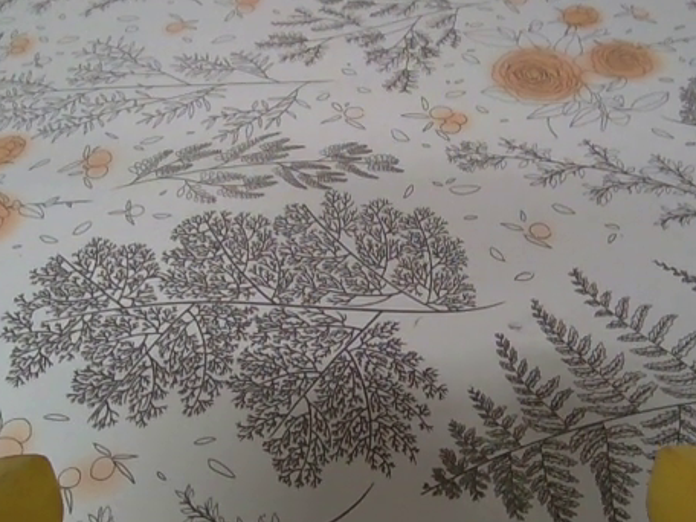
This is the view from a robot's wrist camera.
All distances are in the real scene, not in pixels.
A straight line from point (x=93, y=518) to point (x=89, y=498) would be 6 millimetres long.
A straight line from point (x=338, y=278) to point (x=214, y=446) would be 67 millimetres long.
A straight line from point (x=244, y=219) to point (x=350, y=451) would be 96 millimetres long.
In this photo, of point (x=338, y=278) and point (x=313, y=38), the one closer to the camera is point (x=338, y=278).
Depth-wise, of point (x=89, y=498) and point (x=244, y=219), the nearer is point (x=89, y=498).
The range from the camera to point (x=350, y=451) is 167 millimetres.
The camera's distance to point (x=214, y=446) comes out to 169 millimetres.
